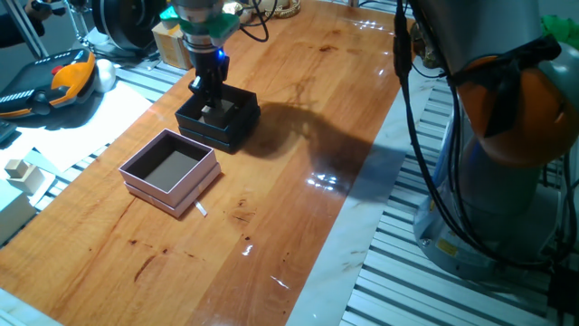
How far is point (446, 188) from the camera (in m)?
0.71
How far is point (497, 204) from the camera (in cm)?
65.2
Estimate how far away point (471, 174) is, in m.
0.67
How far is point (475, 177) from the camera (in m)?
0.67
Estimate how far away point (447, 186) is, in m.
0.71
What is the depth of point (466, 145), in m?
0.69
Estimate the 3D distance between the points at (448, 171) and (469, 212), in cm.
7.8
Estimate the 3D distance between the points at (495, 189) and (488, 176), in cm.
2.3
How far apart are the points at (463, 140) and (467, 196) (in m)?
0.10
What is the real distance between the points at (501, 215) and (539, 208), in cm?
6.6
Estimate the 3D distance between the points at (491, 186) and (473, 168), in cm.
3.8
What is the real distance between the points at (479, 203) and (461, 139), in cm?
11.8
